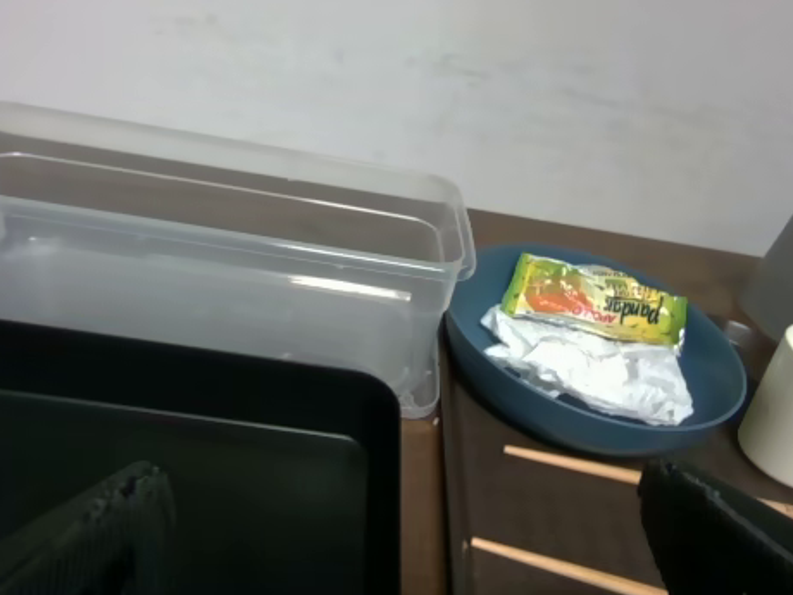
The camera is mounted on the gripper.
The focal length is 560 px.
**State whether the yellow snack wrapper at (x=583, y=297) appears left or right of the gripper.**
right

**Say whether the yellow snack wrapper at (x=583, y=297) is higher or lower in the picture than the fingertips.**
higher

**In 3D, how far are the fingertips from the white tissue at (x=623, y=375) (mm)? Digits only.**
314

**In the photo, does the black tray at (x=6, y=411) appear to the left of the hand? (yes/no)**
yes

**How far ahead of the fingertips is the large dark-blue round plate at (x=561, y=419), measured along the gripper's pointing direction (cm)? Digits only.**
17.7

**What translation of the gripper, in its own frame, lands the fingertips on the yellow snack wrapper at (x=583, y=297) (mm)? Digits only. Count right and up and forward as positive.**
(142, -126, 323)

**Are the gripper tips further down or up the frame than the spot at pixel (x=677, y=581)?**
up

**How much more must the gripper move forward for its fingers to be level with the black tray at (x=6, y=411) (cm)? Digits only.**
16.1

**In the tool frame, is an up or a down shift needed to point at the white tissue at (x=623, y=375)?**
down

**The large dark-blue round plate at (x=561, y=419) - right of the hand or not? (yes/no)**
yes

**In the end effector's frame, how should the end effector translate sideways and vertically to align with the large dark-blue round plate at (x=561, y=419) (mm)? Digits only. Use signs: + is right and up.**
(88, -129)

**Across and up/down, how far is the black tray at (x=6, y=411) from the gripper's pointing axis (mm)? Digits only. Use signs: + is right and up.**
(-207, -111)

